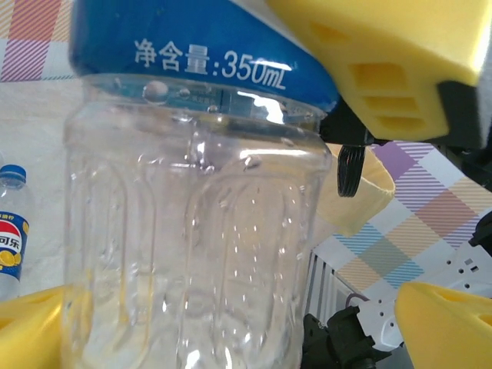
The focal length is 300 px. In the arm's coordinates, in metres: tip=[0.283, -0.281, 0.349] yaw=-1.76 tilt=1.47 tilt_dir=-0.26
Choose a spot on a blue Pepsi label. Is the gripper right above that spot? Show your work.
Blue Pepsi label: at (14, 227)
Where the gripper would land: (244, 299)
Error right in the picture: about -0.133 m
Error up in the picture: about 0.198 m
Picture right, in the arm's axes = (cos(yaw), sin(yaw)) = (cos(-1.76), sin(-1.76)) = (-0.188, -0.982)
Picture up, in the arm's axes = (-sin(yaw), cos(yaw)) = (0.982, -0.188)
Move = error right * picture right + error up * picture up = -0.133 * (-0.188, -0.982) + 0.198 * (0.982, -0.188) = (0.219, 0.093) m
Target = tip + move = (0.283, -0.281) + (0.219, 0.093) = (0.502, -0.188) m
Length of the move = sqrt(0.219^2 + 0.093^2) = 0.238 m
Lined up (within 0.02 m)? 0.238 >= 0.02, so no
